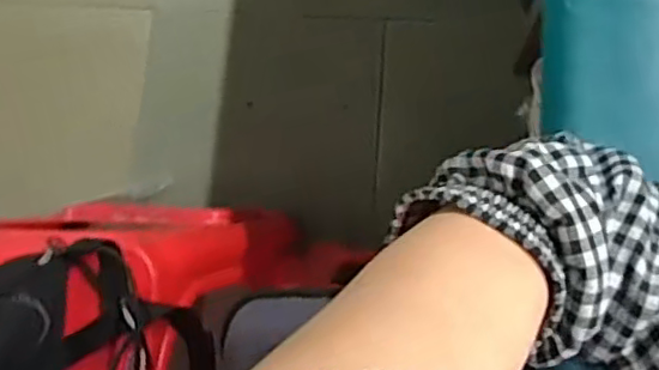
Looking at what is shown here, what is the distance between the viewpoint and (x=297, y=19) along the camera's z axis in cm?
111.5

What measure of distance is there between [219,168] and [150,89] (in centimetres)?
17.8

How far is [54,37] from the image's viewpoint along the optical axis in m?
1.33

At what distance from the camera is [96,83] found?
136.5 centimetres

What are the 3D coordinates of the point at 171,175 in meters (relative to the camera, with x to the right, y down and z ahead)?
(-0.237, -0.022, 1.171)

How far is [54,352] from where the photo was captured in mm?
695

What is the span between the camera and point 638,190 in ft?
1.11

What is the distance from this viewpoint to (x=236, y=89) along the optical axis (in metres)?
1.16

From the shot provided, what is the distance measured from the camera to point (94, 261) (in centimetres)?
71.9

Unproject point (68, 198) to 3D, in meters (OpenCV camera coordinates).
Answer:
(-0.464, 0.014, 1.416)

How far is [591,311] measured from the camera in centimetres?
31.1

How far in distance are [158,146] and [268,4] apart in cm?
28.7

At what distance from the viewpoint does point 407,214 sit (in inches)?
14.33

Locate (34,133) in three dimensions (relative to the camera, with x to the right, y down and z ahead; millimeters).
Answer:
(-515, -103, 1377)
